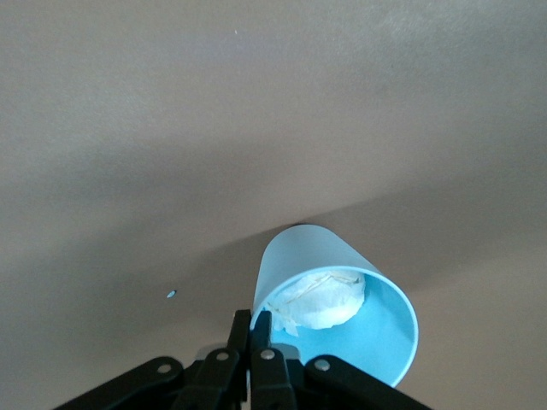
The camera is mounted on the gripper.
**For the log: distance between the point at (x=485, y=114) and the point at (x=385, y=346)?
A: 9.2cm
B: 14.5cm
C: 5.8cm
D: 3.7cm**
B

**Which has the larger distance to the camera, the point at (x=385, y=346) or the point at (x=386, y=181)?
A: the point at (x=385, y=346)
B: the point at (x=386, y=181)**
B

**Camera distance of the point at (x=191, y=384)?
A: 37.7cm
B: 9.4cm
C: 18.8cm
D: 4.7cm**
B

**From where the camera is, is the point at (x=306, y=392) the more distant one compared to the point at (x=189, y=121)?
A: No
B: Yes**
A

